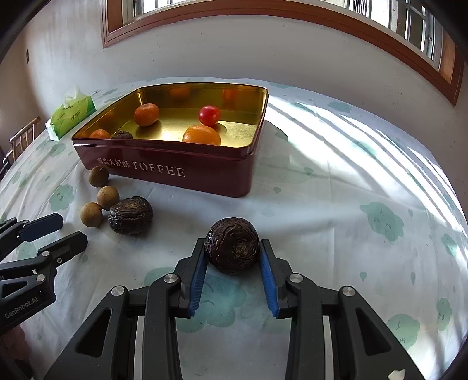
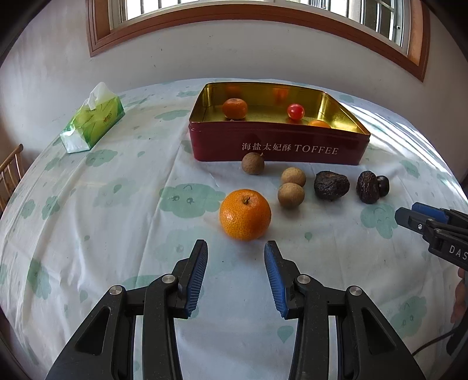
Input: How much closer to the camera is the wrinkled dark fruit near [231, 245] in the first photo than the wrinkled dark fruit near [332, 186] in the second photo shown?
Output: 4.9 cm.
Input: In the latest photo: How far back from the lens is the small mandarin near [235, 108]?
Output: 25.7 cm.
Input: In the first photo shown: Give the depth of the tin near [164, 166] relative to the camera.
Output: 15.0 cm.
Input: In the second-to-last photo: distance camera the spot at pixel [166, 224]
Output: 14.0 cm.
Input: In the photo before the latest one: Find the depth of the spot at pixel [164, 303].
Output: 6.0 cm.
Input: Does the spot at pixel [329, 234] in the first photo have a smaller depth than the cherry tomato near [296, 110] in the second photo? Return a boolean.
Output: True
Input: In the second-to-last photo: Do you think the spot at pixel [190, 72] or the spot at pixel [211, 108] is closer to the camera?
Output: The spot at pixel [211, 108].
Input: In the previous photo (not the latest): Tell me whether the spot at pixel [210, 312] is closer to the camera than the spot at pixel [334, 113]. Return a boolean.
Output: True
